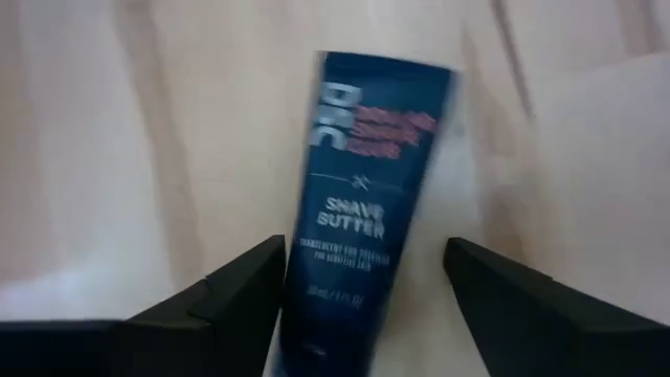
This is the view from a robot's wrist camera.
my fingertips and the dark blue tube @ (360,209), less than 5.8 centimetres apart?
yes
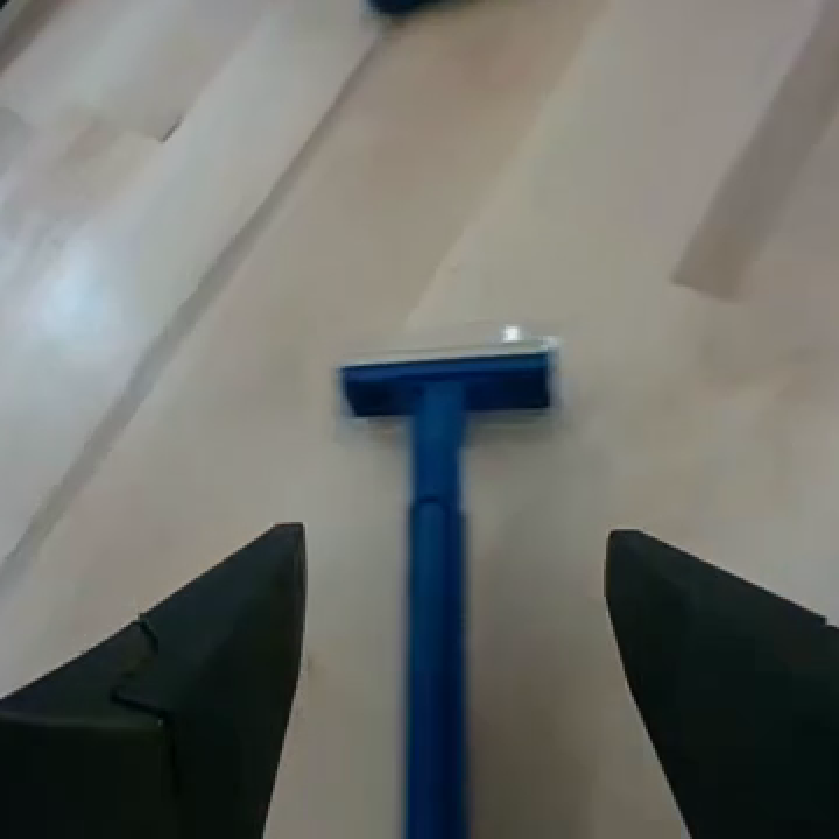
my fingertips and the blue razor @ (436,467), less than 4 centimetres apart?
yes
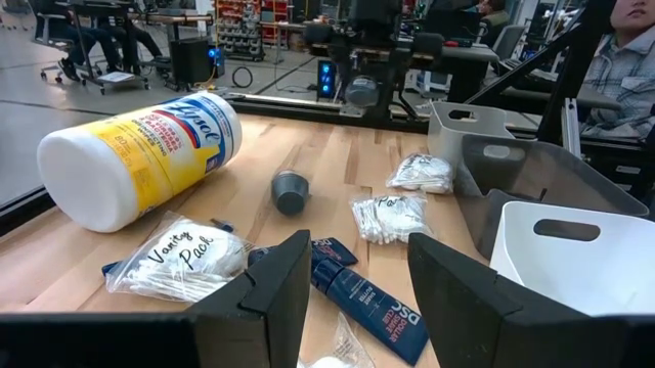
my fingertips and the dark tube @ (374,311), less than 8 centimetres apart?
no
